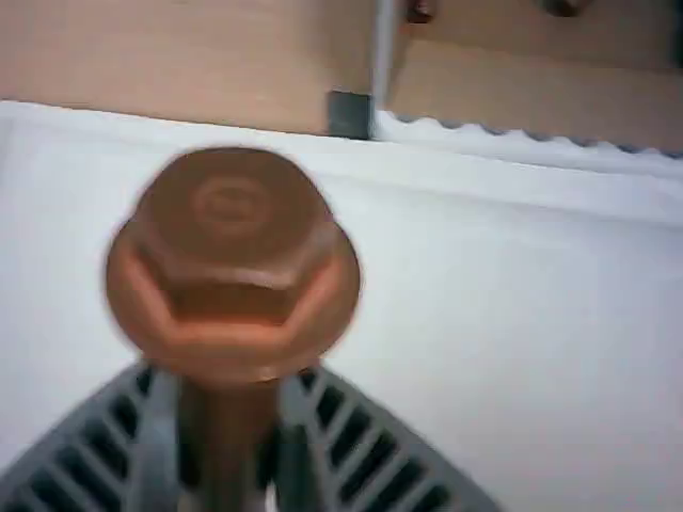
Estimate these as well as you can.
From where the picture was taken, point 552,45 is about 27 centimetres away.
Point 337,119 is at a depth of 29 centimetres.
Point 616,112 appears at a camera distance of 27 centimetres.
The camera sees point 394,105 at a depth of 28 centimetres.
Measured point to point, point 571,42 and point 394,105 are 10 centimetres apart.
